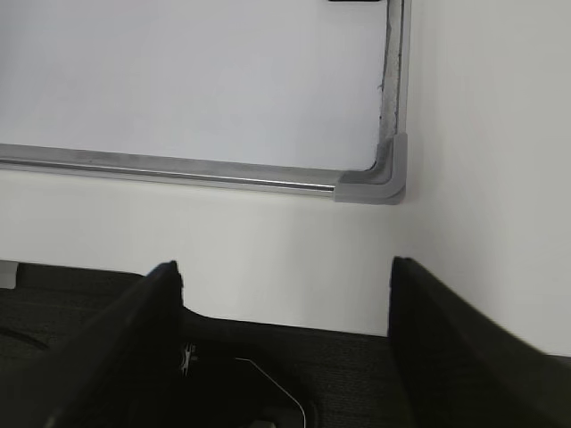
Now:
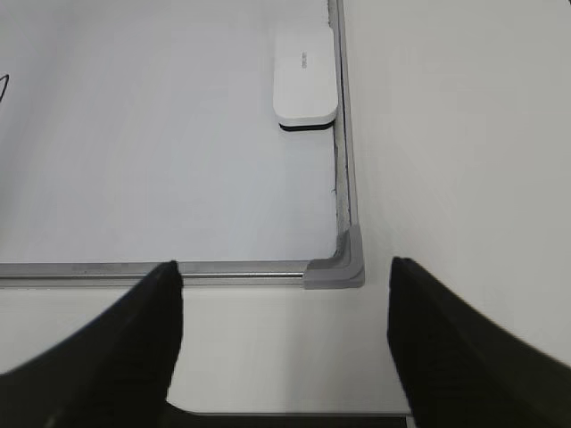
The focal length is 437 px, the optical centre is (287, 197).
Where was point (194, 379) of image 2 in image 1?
[209, 287]
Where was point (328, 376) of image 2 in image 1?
[352, 299]
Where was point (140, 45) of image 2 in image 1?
out of view
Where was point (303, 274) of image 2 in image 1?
[335, 187]
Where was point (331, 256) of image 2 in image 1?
[369, 167]
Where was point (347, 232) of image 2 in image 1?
[391, 141]
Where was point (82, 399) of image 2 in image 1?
on the gripper
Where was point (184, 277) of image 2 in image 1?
[199, 178]
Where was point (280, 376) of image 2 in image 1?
[300, 294]
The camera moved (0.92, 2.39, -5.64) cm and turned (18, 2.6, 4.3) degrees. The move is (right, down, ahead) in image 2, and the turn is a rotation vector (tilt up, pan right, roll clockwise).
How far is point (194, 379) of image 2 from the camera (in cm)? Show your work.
In image 1: (209, 287)
Lens distortion: small
Without the rotation = (209, 287) rotated by (-18, -2.6, -4.3) degrees = (190, 455)
Parallax in y = 455 - 379 = 76 px
Pixels from centre = 455 - 197 = 258 px
Depth = (focal length * move down - pixels from centre * move ahead) / parallax = (437 * 2.39 - 258 * (-5.64)) / 76 = (1044.43 - (-1455.12)) / 76 = 2499.55 / 76 = 32.9 cm
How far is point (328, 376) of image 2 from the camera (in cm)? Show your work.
In image 1: (352, 299)
Lens distortion: small
Without the rotation = (352, 299) rotated by (-18, -2.6, -4.3) degrees = (353, 454)
Parallax in y = 454 - 376 = 78 px
Pixels from centre = 454 - 197 = 257 px
Depth = (focal length * move down - pixels from centre * move ahead) / parallax = (437 * 2.39 - 257 * (-5.64)) / 78 = (1044.43 - (-1449.48)) / 78 = 2493.91 / 78 = 32.0 cm
